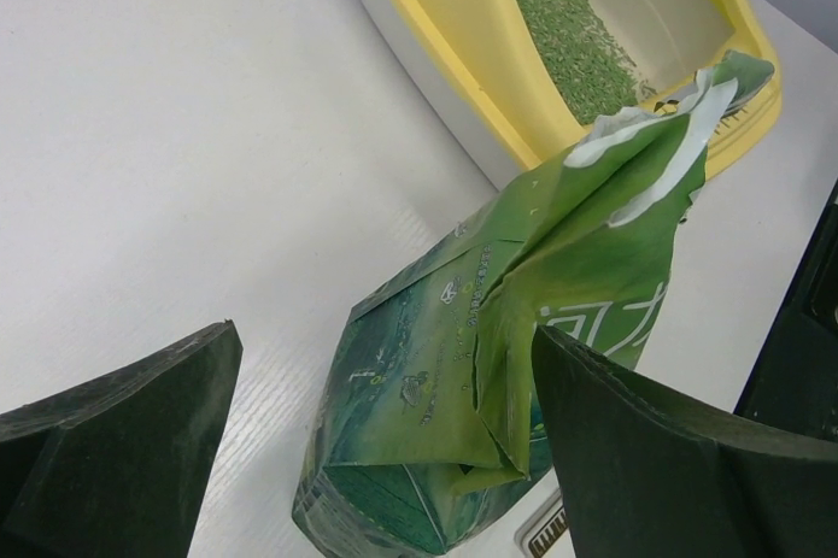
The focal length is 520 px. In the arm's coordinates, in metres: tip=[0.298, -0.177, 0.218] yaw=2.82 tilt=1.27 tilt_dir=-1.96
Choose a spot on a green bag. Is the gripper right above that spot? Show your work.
Green bag: pixel (427, 456)
Spot straight below the gripper: (349, 389)
Offset right in the image ~ 0.021 m
Offset up in the image ~ -0.032 m
Image right, in the arm's axes = (cos(yaw), sin(yaw)) = (cos(2.82), sin(2.82)) = (-0.949, 0.316)
Image up, in the arm's axes = (-sin(yaw), cos(yaw)) = (-0.316, -0.949)
Move = offset right * image right + offset up * image up = 0.021 * (-0.949, 0.316) + (-0.032) * (-0.316, -0.949) = (-0.010, 0.037) m
New position = tip + move = (0.298, -0.177) + (-0.010, 0.037) = (0.288, -0.140) m
Length of the move = sqrt((-0.010)**2 + 0.037**2) = 0.038 m
Lined up (within 0.02 m)? 0.038 >= 0.02, so no
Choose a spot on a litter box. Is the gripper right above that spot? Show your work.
Litter box: pixel (458, 28)
Spot straight below the gripper: (349, 389)
Offset right in the image ~ 0.066 m
Offset up in the image ~ 0.249 m
Image right, in the arm's axes = (cos(yaw), sin(yaw)) = (cos(2.82), sin(2.82)) = (-0.949, 0.316)
Image up, in the arm's axes = (-sin(yaw), cos(yaw)) = (-0.316, -0.949)
Move = offset right * image right + offset up * image up = 0.066 * (-0.949, 0.316) + 0.249 * (-0.316, -0.949) = (-0.141, -0.215) m
New position = tip + move = (0.298, -0.177) + (-0.141, -0.215) = (0.157, -0.392) m
Length of the move = sqrt((-0.141)**2 + (-0.215)**2) = 0.257 m
Lined up (within 0.02 m)? 0.257 >= 0.02, so no
